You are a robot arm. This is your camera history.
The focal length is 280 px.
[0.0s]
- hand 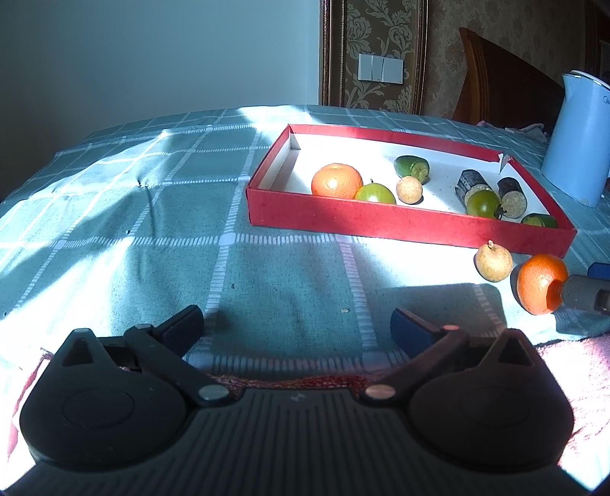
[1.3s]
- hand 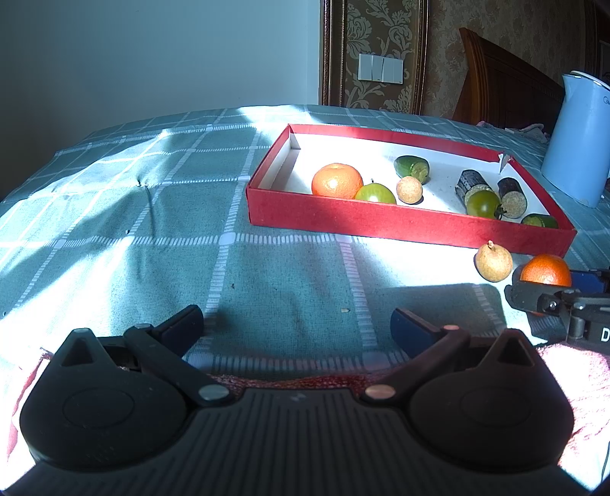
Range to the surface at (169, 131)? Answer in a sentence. Measured from the camera, the surface at (169, 131) is 44.9 cm away.
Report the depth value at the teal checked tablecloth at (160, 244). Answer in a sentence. The teal checked tablecloth at (160, 244) sits 20.5 cm from the camera.
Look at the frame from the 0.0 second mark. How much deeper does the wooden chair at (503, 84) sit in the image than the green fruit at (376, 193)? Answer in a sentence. Subtracting the depth of the green fruit at (376, 193) from that of the wooden chair at (503, 84) gives 65.3 cm.
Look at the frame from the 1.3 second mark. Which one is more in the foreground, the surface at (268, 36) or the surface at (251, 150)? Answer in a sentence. In the depth comparison of the surface at (268, 36) and the surface at (251, 150), the closer one is the surface at (251, 150).
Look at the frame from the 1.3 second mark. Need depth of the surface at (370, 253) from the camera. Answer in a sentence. From where the picture was taken, the surface at (370, 253) is about 20.1 cm away.
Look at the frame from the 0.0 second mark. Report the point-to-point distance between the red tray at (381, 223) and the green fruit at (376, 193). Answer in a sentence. The vector from the red tray at (381, 223) to the green fruit at (376, 193) has a length of 2.4 cm.
